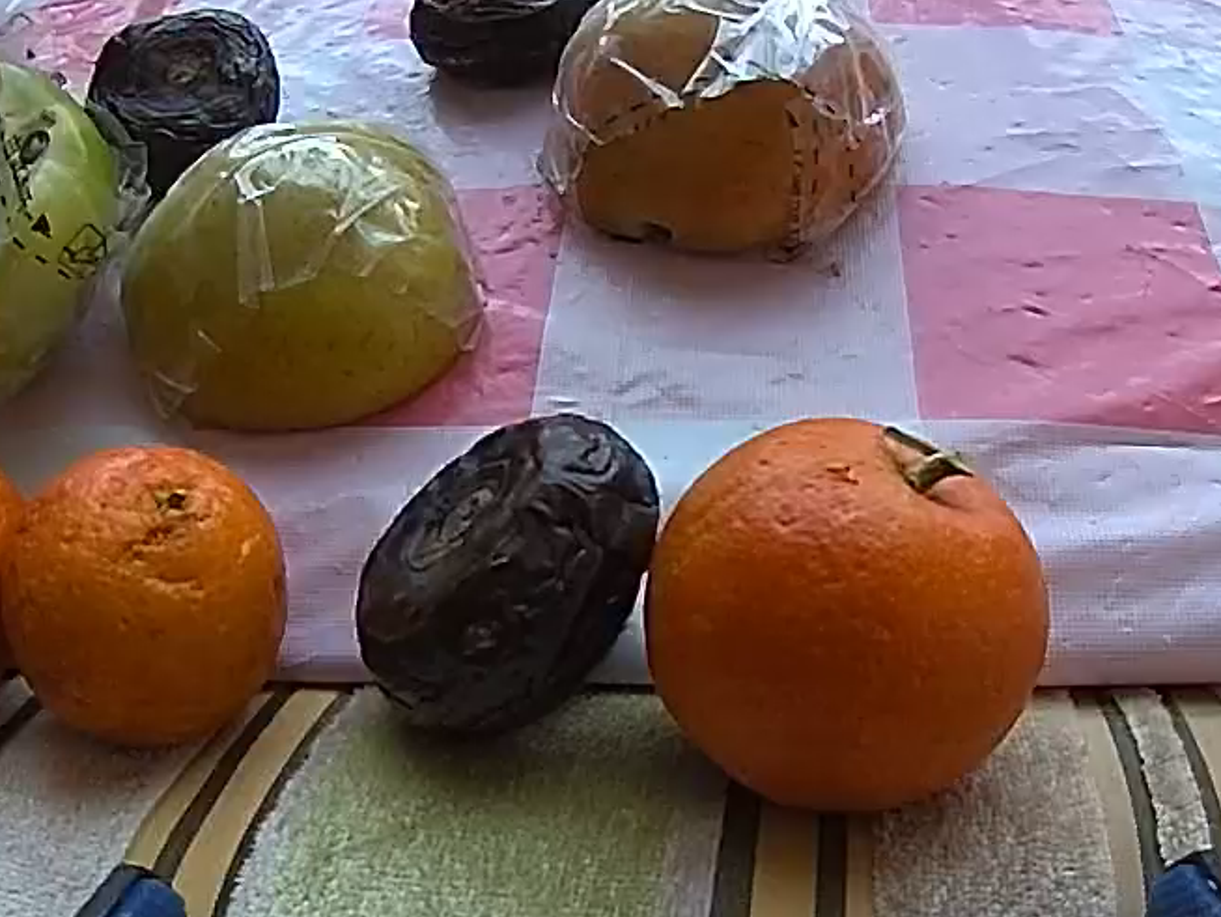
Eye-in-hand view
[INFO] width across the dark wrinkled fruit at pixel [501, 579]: 4 cm
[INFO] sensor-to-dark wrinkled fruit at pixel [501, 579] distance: 12 cm
